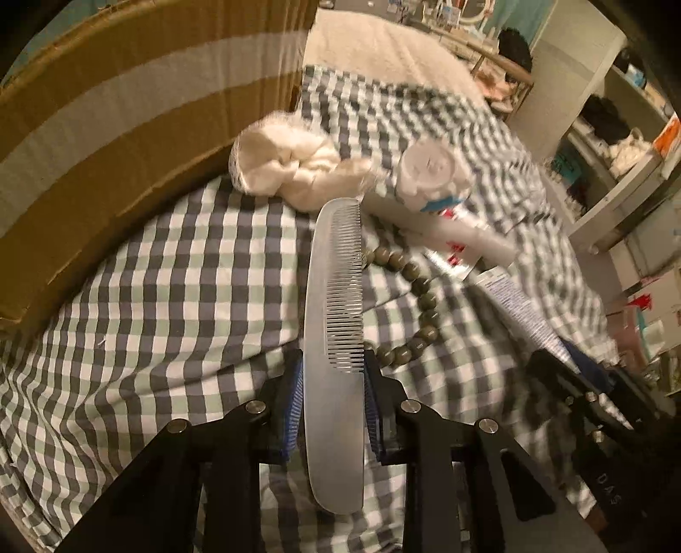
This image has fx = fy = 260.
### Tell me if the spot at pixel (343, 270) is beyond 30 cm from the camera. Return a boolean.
False

